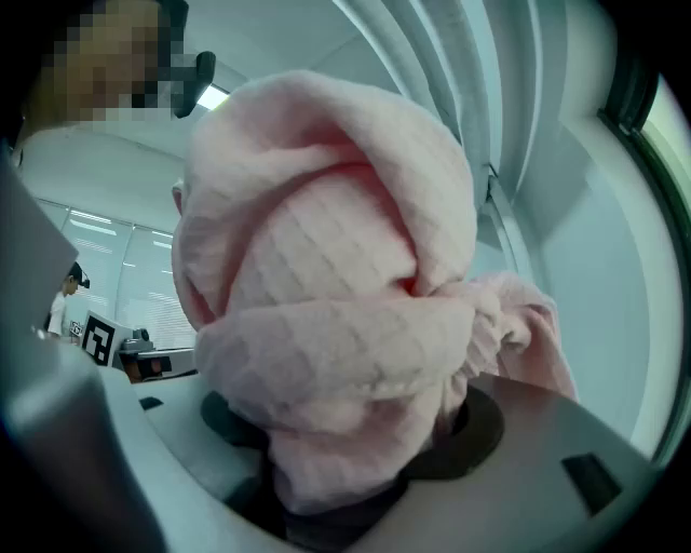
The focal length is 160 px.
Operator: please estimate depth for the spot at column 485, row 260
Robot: I'd say 114.0 centimetres.
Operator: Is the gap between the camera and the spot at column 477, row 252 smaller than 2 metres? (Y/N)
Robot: Y.
